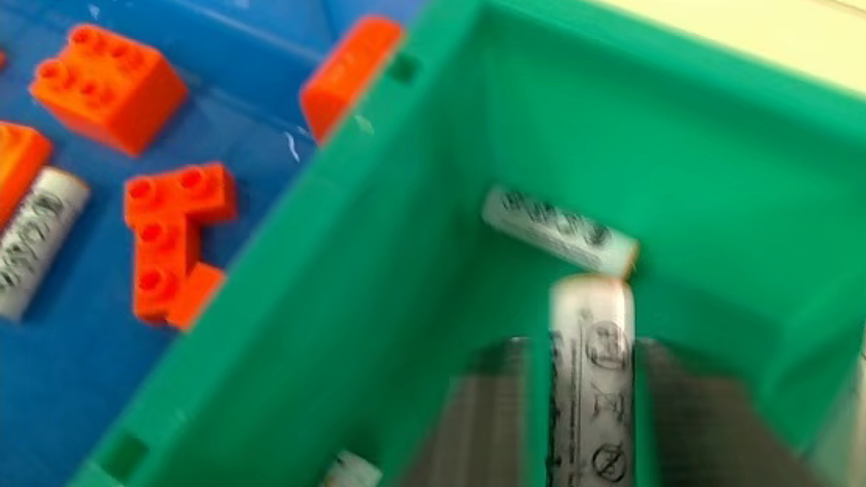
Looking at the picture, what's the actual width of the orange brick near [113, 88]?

about 4.2 cm

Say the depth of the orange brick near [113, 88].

about 20.9 cm

